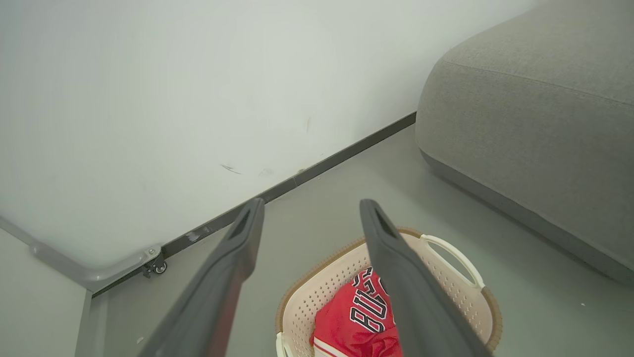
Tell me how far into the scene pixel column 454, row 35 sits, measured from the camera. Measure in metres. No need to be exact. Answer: 0.80
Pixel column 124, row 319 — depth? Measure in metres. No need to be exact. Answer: 0.61
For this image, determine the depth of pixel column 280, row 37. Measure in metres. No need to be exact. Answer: 0.58
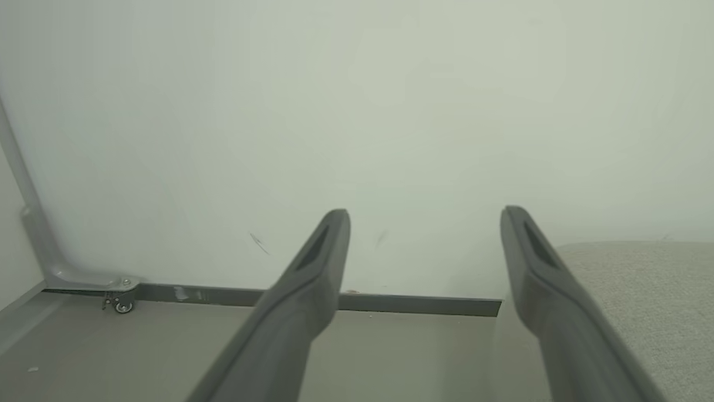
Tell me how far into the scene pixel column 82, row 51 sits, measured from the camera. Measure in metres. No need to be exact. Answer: 0.75
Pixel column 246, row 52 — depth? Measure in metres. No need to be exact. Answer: 0.69
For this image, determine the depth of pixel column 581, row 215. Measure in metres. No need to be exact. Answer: 0.67
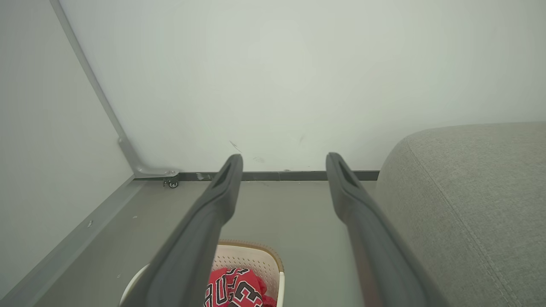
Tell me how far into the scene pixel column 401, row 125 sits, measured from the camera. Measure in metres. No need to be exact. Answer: 0.66
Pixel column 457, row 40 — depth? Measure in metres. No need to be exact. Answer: 0.51
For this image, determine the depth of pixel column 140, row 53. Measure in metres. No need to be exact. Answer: 0.68
